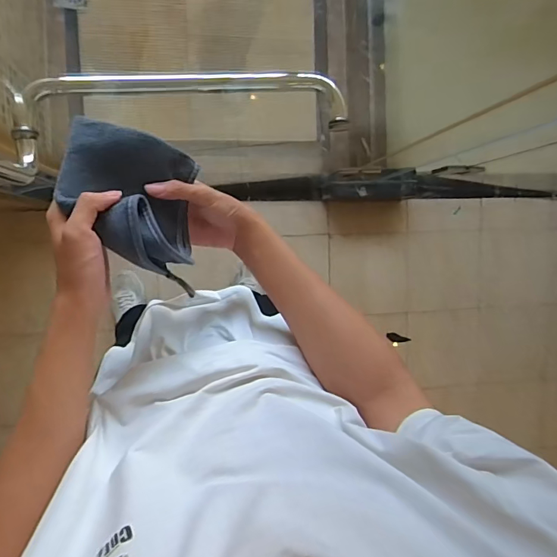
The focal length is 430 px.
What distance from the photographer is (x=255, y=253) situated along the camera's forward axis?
480 mm

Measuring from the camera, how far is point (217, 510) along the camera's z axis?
281 mm

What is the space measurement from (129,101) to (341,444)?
129.4 centimetres

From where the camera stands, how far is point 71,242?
0.354 metres

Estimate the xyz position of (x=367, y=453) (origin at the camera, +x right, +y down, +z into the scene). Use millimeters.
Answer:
(66, 130, 321)

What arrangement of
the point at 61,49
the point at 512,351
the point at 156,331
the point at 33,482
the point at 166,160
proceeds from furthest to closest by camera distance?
the point at 512,351, the point at 61,49, the point at 156,331, the point at 166,160, the point at 33,482

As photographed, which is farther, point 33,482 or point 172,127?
point 172,127

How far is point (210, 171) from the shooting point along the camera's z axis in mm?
1456

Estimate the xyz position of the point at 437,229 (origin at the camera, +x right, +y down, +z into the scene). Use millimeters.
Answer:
(556, -171, 1509)

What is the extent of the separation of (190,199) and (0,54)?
0.890 m

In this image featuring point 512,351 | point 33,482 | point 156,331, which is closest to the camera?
point 33,482

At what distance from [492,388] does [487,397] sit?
3.7cm

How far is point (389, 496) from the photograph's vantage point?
281mm

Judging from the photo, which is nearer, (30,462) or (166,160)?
(30,462)

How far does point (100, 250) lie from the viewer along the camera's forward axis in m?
0.370

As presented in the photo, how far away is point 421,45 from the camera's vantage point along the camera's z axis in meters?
1.857

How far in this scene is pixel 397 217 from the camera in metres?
1.491

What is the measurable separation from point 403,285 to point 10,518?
1329 millimetres

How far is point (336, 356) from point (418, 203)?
3.900ft

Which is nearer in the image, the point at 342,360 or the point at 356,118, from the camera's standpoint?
the point at 342,360

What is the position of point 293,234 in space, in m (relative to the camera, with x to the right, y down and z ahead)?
(0.051, -0.154, 1.504)

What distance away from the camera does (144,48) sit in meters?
1.315

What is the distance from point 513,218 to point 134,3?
1.419 metres
